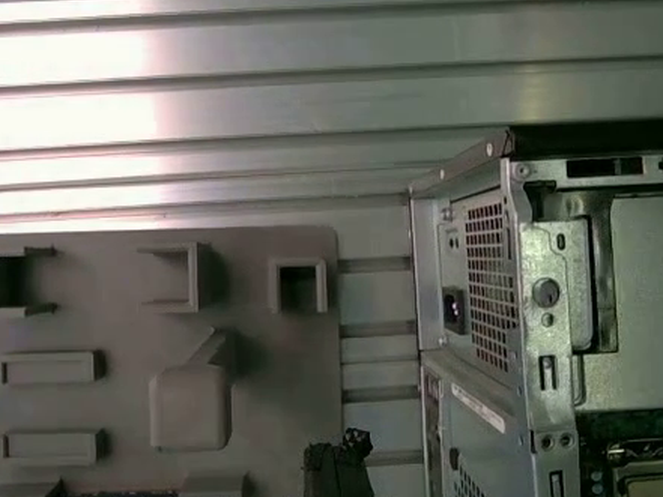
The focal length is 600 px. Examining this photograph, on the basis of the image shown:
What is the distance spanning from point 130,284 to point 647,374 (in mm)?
270

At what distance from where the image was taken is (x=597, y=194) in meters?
0.209

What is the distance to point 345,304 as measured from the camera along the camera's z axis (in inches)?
14.54

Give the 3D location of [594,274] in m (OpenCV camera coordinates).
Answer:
(0.088, 0.008, 0.204)

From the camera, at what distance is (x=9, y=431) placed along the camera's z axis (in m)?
0.340

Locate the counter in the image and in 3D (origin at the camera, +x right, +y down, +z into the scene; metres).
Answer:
[194,66], at (-0.085, -0.113, 0.364)

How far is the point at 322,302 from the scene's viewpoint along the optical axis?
0.323 m

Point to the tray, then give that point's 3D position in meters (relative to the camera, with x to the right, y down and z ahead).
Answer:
(89, 322), at (-0.146, 0.044, 0.350)

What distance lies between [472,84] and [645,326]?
0.207 meters

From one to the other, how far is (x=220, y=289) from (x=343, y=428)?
0.373 ft

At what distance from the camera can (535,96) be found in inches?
14.95

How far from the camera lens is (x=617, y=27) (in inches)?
15.14

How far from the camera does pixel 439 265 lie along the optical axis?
0.358 metres

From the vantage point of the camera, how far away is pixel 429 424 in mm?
356

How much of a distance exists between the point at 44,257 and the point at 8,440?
0.357ft

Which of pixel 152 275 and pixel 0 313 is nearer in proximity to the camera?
pixel 0 313

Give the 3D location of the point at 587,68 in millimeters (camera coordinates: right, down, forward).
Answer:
(161, -114, 383)

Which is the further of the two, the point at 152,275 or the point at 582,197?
the point at 152,275

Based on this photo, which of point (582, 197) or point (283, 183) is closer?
point (582, 197)
